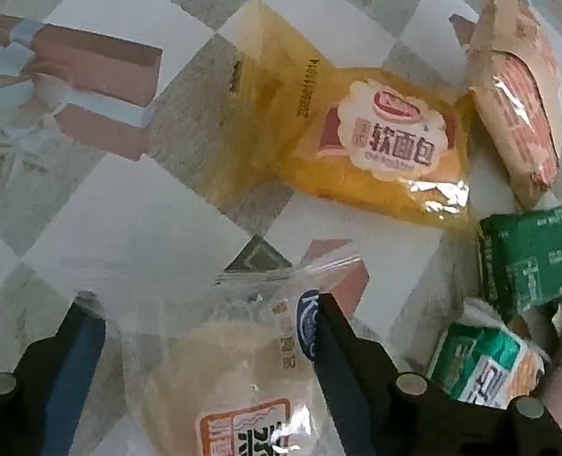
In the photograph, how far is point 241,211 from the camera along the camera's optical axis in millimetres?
166

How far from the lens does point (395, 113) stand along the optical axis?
13.8cm

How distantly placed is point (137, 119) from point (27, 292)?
3.22 inches

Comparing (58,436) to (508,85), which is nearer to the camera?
(58,436)

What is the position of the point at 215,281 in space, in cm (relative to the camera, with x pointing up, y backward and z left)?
(-2.0, -16.1, 2.5)

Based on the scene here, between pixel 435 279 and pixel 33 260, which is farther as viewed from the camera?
pixel 435 279

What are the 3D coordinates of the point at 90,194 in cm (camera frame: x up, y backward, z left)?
(1.2, -15.2, 7.3)

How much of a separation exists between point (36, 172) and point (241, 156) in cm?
8.2

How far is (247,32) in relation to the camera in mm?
177

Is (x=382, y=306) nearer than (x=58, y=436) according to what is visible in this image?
No

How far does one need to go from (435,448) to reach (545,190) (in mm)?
176

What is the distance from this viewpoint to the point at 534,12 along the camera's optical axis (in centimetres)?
23.7

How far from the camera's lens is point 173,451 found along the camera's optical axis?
0.11 m

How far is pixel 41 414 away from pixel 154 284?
91 mm

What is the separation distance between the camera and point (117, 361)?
148 millimetres

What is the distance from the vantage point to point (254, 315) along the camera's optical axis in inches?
4.67

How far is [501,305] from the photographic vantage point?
0.18 metres
